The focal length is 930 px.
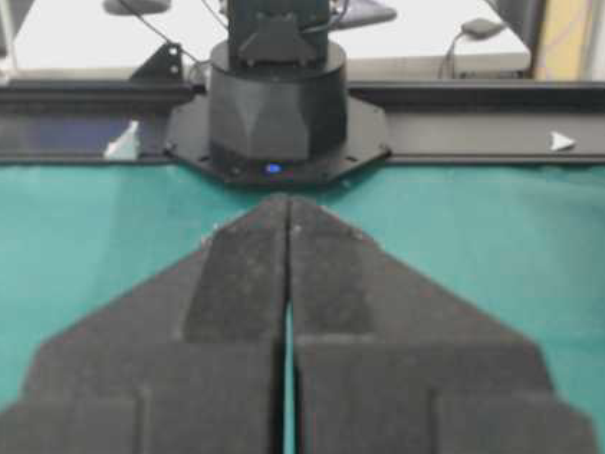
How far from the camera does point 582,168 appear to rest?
84.8cm

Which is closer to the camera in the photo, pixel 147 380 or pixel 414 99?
pixel 147 380

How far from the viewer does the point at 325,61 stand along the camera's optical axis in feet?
2.579

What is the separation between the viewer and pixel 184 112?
35.10 inches

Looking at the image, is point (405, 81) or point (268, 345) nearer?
point (268, 345)

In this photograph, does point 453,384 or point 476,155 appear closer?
point 453,384

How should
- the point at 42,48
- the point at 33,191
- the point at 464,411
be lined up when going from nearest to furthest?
1. the point at 464,411
2. the point at 33,191
3. the point at 42,48

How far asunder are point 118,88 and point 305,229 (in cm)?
85.0

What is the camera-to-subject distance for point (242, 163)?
0.795 m

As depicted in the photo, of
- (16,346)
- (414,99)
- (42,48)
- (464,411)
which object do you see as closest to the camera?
(464,411)

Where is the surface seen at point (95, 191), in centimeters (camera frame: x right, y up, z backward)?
(-17.5, 3.0, -78.8)

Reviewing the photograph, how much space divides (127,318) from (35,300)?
0.575m

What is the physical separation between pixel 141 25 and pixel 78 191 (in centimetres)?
46.8

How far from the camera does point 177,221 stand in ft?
2.459

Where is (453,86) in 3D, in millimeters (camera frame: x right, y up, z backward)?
(157, 146, -973)

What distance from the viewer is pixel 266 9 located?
737 millimetres

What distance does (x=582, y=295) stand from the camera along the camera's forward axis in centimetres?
67.5

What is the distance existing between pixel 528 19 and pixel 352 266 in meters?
1.602

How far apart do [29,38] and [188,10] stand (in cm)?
22.1

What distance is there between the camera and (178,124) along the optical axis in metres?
0.868

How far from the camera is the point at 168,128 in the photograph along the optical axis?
86.5cm

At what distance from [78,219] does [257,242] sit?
2.118 ft

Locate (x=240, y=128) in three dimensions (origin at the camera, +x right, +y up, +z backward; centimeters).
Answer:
(-5.2, 8.4, -79.0)
